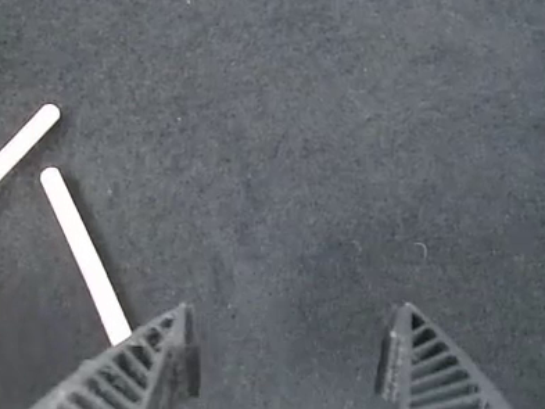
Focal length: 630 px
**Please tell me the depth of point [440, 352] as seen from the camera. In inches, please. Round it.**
Around 5 inches

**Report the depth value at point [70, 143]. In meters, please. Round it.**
Around 0.20 meters

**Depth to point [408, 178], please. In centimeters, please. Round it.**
Around 19 centimeters

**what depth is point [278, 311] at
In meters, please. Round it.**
Around 0.18 meters

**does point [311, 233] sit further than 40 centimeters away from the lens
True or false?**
False

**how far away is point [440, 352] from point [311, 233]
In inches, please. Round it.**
Around 3 inches

